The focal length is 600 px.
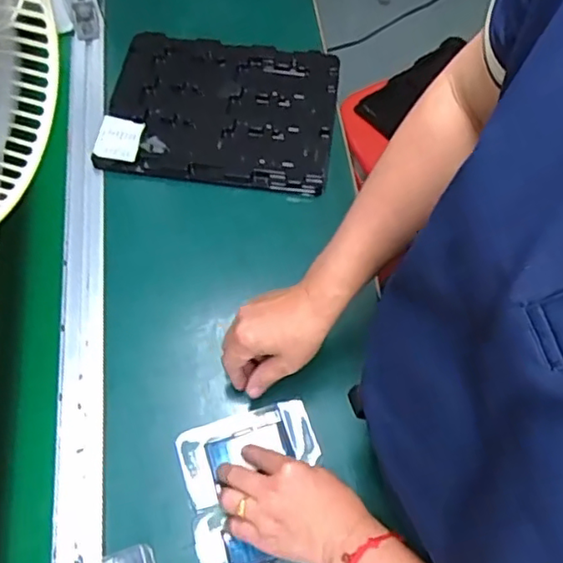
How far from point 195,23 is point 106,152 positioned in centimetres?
28.2

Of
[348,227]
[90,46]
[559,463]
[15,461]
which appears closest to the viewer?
[559,463]

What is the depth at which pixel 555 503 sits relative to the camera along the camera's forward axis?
23.5 centimetres

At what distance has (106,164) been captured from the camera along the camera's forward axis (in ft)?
2.340

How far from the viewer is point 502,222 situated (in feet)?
0.838

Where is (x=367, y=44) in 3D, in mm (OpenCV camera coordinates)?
(169, -463, 1176)

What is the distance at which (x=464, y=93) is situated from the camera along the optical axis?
42.7 cm

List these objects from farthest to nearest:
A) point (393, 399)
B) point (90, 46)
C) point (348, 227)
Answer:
point (90, 46) > point (348, 227) > point (393, 399)

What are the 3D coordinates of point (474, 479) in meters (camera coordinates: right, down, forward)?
(0.097, 0.100, 0.304)

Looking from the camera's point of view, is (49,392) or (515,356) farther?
(49,392)

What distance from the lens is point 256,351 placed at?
0.536 m

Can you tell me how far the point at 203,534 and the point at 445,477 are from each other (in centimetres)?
27.3

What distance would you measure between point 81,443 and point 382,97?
2.681 feet

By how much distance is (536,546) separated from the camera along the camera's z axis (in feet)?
0.825

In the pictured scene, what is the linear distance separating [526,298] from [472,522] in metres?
0.138

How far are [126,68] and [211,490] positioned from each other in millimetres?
545

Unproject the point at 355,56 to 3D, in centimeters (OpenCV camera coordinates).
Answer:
(14.4, -44.0, 117.6)

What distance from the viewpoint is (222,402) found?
59.8cm

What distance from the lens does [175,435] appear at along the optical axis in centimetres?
58.6

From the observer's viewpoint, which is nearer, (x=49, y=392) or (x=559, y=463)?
(x=559, y=463)

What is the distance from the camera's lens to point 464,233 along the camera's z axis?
28.0 cm

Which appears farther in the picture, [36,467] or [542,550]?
[36,467]

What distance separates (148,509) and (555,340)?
43.3 centimetres
